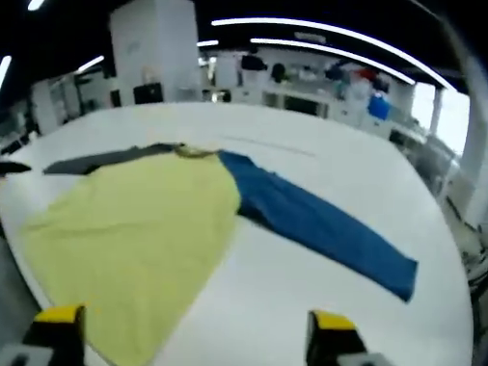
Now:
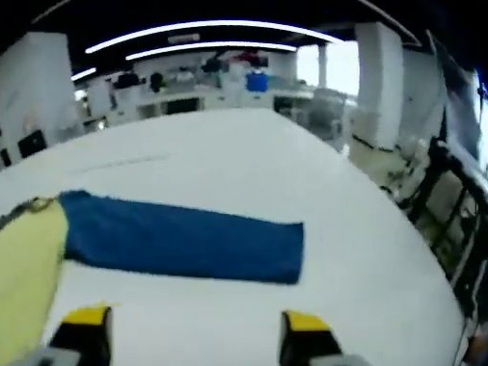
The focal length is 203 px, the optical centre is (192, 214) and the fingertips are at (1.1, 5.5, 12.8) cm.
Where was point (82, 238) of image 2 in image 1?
[260, 202]
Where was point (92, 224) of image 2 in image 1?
[267, 193]
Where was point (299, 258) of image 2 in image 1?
[411, 286]
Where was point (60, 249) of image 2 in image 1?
[234, 204]
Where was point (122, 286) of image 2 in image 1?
[297, 260]
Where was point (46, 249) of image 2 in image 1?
[214, 198]
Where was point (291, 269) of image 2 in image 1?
[406, 291]
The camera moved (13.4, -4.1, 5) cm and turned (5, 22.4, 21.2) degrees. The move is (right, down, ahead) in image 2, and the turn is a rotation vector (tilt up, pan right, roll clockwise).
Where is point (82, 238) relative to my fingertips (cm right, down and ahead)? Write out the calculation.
In image 1: (260, 202)
Lens distortion: too large to triangulate
Depth by eye ~ 26.0 cm
Right of the camera ~ -15.7 cm
Down from the camera ~ 3.4 cm
From the fingertips = (right, down, depth) - fingertips = (-15.7, 3.4, 26.0) - (1.1, 5.5, 12.8) = (-16.8, -2.1, 13.2) cm
Between the fingers? no
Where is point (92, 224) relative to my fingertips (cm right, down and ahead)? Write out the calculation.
In image 1: (267, 193)
Lens distortion: too large to triangulate
Depth by eye ~ 28.6 cm
Right of the camera ~ -15.4 cm
Down from the camera ~ 1.6 cm
From the fingertips = (right, down, depth) - fingertips = (-15.4, 1.6, 28.6) - (1.1, 5.5, 12.8) = (-16.5, -3.9, 15.8) cm
Between the fingers? no
